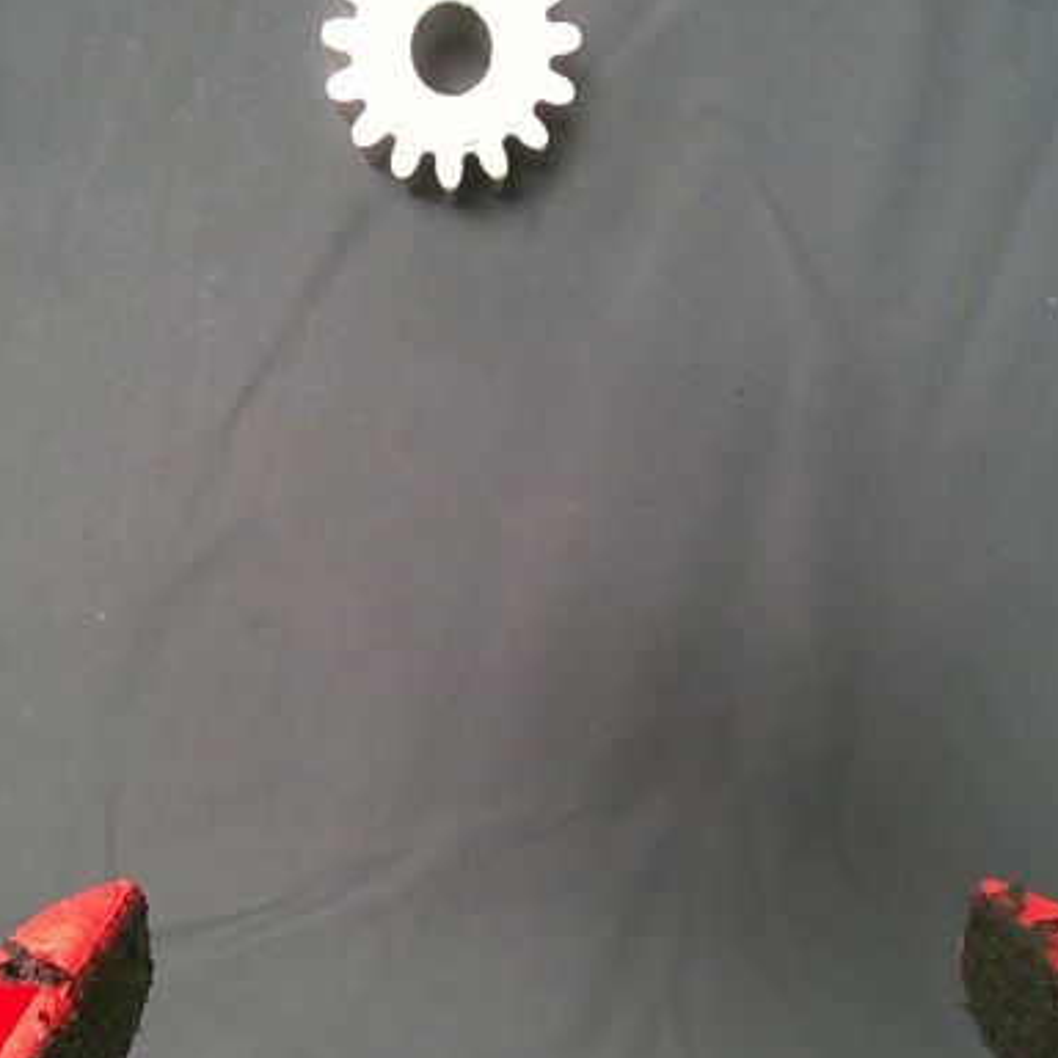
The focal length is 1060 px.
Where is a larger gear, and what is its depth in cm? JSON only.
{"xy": [406, 114], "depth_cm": 20.8}
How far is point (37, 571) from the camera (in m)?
0.263
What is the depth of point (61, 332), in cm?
24.7
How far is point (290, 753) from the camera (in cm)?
27.7
